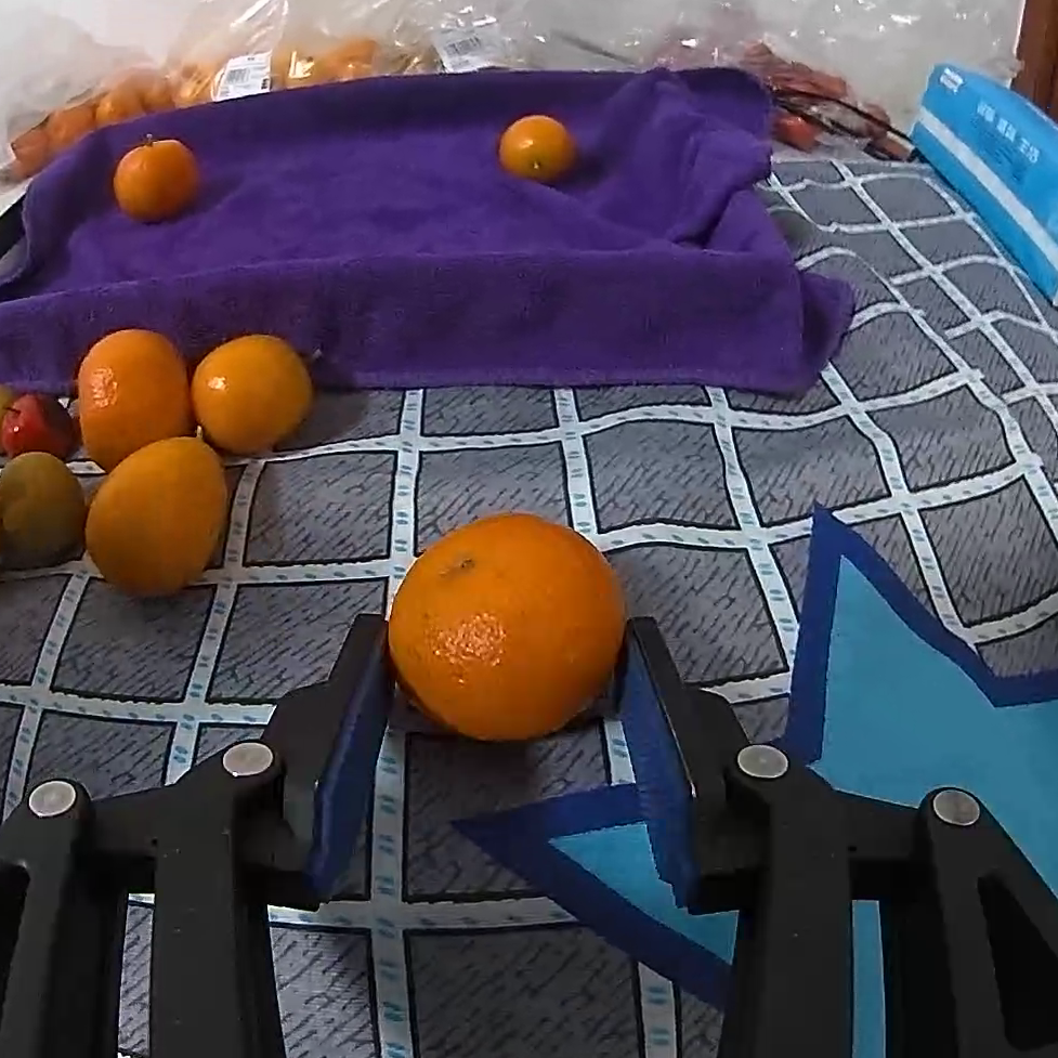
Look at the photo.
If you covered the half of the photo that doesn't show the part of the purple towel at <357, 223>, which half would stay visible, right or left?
left
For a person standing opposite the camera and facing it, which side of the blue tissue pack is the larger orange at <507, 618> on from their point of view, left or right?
right
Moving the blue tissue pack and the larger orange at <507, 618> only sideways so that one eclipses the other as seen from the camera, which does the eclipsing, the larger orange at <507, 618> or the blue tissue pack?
the larger orange
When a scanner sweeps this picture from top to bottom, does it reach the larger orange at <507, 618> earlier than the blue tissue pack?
no
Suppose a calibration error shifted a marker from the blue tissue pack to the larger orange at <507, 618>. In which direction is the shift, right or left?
left
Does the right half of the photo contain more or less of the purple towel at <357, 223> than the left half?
less
